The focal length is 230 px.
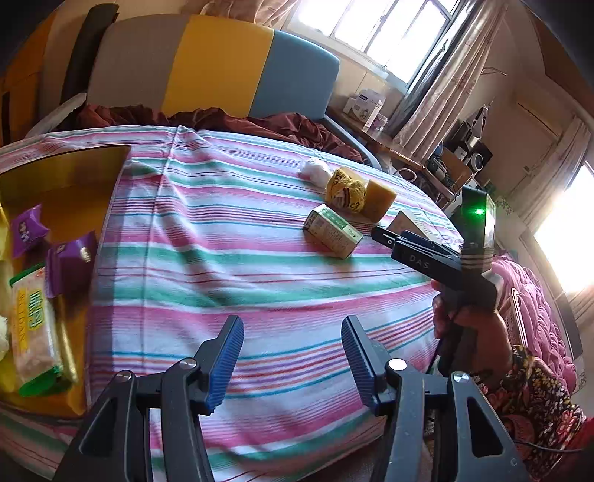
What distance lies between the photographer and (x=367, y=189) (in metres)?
0.375

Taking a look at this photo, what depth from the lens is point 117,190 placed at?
15.6cm

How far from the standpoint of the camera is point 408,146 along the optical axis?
1466mm

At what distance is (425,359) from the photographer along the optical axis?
0.230 meters

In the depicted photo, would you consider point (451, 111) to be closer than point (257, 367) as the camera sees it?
No

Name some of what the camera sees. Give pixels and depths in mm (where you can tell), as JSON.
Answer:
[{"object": "small green box", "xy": [331, 232], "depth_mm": 279}, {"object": "yellow wrapped packet", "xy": [345, 190], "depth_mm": 347}, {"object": "yellow tray", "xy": [80, 208]}, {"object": "yellow sponge block", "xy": [379, 200], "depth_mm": 372}, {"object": "white wad", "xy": [315, 169], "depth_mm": 389}]

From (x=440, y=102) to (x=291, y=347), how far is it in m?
1.921

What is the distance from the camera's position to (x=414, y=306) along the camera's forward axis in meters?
0.284

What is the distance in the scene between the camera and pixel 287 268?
9.27 inches

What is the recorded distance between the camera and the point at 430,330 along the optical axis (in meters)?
0.266

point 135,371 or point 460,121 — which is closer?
point 135,371

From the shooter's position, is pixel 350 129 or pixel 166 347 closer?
pixel 166 347

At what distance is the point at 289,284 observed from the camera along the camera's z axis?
0.223 metres

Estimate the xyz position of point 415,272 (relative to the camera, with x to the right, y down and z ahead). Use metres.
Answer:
(0.208, 0.024, 0.347)

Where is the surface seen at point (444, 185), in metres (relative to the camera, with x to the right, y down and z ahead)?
(1.249, -0.602, 1.508)

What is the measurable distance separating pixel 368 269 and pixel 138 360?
0.913 feet

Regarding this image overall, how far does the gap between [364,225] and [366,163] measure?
527 millimetres

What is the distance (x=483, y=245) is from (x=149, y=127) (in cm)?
54.5
